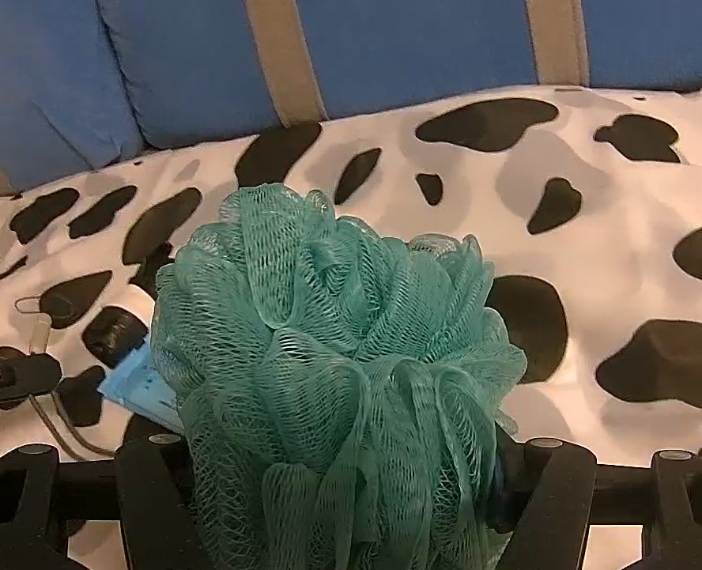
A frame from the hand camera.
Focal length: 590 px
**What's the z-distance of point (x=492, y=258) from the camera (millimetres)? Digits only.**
338

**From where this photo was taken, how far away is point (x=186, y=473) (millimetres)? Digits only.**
102

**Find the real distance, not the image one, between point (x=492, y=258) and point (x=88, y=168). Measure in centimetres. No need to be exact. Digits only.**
44

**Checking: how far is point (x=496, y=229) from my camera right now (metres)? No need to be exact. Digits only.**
0.35

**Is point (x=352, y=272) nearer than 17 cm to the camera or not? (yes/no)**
yes

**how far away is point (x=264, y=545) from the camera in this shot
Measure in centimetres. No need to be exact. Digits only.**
10

